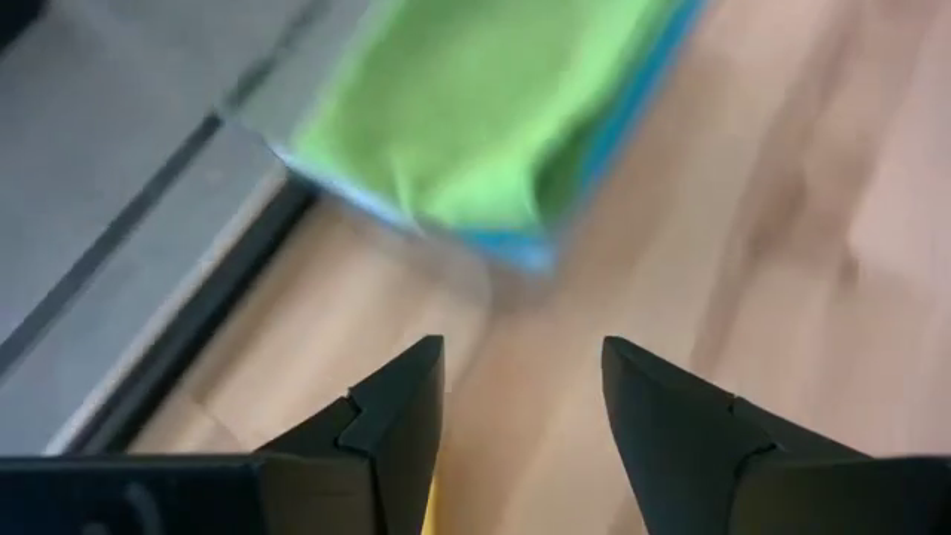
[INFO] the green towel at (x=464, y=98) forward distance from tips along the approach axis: 7.0 in
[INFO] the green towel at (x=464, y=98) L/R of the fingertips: left
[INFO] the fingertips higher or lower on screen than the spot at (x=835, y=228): lower
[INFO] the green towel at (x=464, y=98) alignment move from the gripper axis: left by 0.7 in, then up by 2.2 in
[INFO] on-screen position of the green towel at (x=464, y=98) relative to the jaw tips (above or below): above
